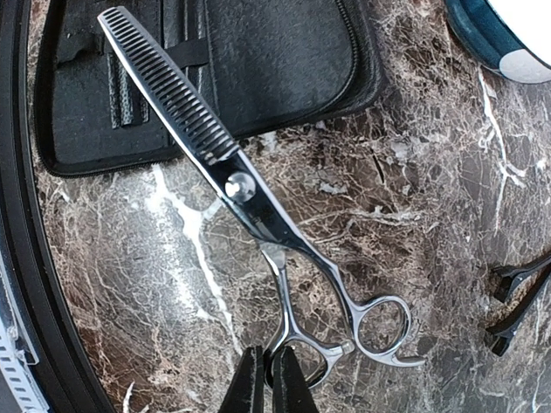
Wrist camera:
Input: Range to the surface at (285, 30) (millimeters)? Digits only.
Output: 154
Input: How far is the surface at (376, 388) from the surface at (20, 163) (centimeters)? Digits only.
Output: 30.7
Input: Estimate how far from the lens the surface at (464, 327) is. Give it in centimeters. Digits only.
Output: 17.7
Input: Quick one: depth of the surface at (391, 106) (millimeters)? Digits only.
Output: 169
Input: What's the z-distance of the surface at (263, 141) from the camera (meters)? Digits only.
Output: 0.169
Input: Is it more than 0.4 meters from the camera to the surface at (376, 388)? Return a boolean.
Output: false
